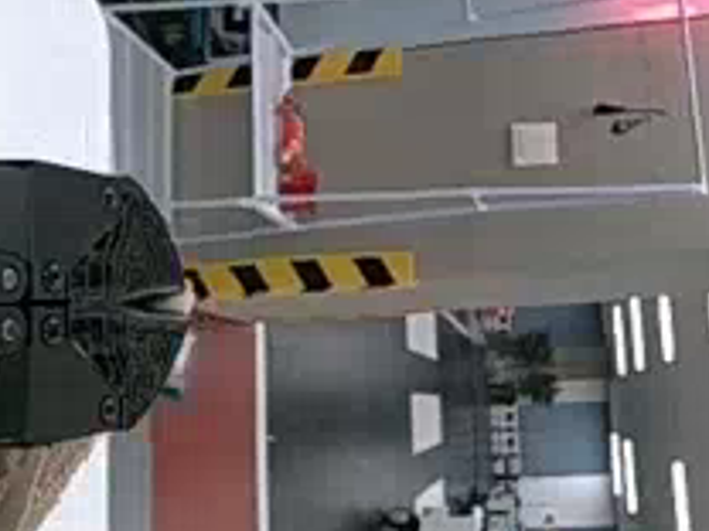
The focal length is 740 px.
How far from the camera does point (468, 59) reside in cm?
216.8

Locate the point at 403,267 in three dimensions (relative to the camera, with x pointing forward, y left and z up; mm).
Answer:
(2106, -147, -6)

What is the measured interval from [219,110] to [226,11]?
0.340 m

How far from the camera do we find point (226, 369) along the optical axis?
113.29 inches

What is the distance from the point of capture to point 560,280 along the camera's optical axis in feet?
7.466

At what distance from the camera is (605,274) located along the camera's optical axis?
217.7cm

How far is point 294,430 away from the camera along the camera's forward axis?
3535 millimetres

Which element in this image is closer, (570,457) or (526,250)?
(526,250)

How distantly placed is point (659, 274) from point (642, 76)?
60.7 cm

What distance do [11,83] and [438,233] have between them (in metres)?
1.641

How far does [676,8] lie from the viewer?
6.833 feet

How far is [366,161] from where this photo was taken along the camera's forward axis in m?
2.181

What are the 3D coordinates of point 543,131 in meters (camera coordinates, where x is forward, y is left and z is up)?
(2.059, -0.537, 0.379)

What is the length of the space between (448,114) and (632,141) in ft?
1.725

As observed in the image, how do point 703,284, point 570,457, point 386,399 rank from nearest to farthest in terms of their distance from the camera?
point 703,284 → point 386,399 → point 570,457

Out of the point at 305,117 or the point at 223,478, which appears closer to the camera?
the point at 305,117

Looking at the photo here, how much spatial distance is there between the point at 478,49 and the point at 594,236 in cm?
65.4

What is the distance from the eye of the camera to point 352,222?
80.99 inches

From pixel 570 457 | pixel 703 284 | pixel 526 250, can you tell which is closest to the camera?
pixel 526 250

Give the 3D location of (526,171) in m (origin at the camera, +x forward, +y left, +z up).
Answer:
(2.054, -0.488, 0.263)

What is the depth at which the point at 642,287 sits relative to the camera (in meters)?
2.442

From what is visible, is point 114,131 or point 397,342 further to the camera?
point 397,342

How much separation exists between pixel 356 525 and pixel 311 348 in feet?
4.223
